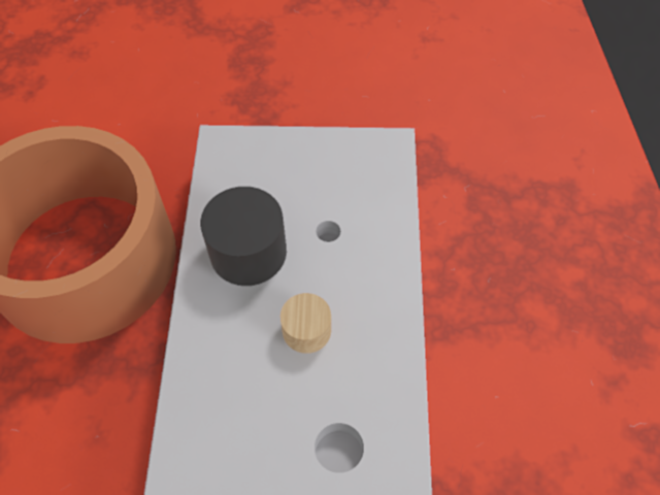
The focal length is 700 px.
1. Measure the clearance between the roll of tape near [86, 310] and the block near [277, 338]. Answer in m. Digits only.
0.011
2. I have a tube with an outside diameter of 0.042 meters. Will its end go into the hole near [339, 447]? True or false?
false
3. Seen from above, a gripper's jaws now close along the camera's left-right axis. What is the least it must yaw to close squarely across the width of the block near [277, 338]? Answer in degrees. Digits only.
2
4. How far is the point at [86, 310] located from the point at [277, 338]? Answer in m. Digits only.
0.086
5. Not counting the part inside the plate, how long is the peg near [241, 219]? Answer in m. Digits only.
0.027
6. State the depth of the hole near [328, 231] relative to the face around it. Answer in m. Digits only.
0.011
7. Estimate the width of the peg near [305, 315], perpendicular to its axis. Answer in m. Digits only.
0.021
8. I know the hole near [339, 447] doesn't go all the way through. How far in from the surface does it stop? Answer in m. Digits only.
0.012
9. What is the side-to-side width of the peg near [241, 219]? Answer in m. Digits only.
0.035
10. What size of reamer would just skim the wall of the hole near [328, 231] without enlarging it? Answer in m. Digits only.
0.012
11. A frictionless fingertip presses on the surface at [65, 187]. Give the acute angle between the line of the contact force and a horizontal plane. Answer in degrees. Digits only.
0
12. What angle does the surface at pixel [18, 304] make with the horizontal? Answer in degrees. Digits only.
90
